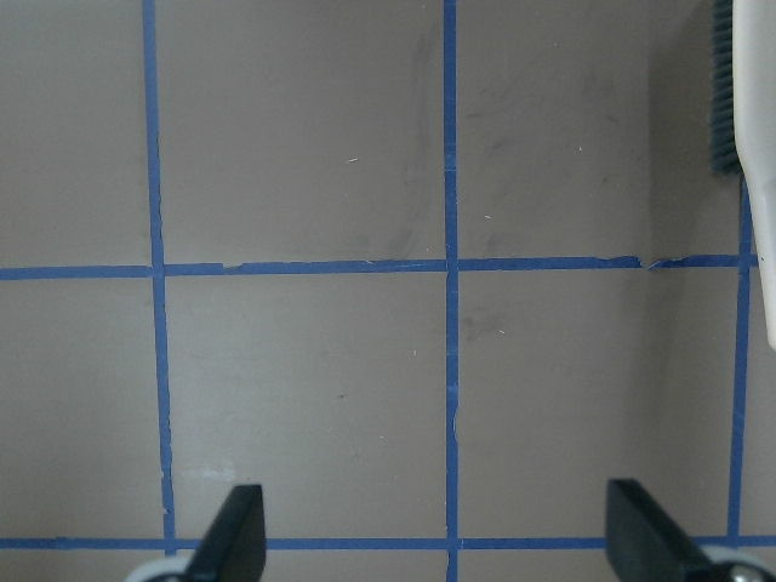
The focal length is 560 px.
Where's the brush handle at (755, 115) relative to the claw, left or right? -> right
By how much should the gripper move forward to bring its tips level with the brush handle at (755, 115) in cm? No need to be exact. -> 25
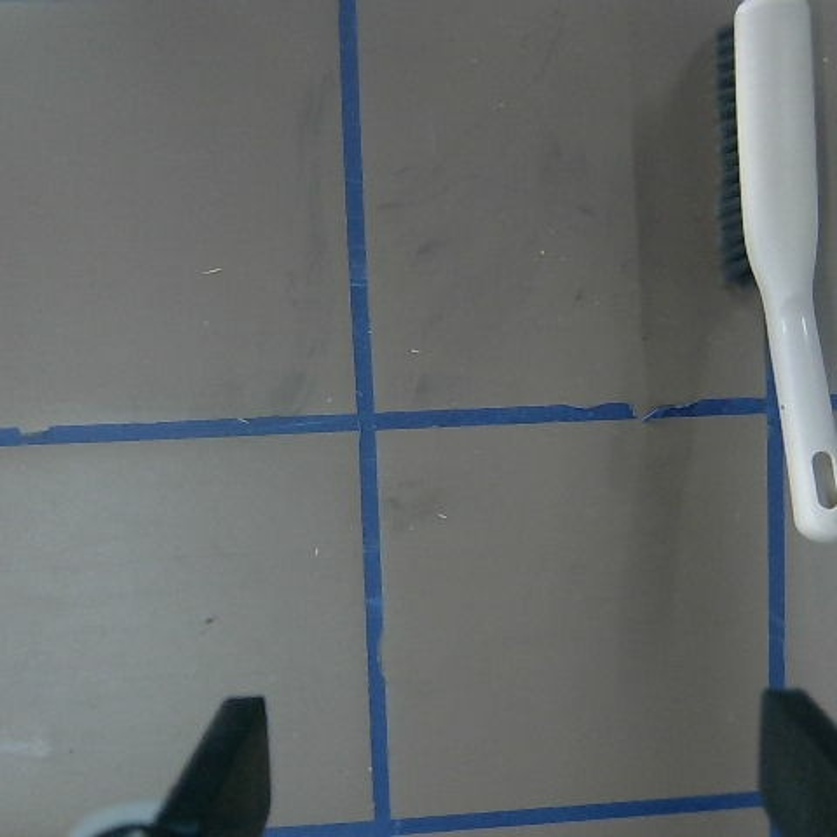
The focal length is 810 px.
Where's the brush handle at (820, 510) relative to the claw, left or right? -> right
By how much should the gripper move forward to bring its tips level with the brush handle at (820, 510) in cm? No need to be exact. -> 22
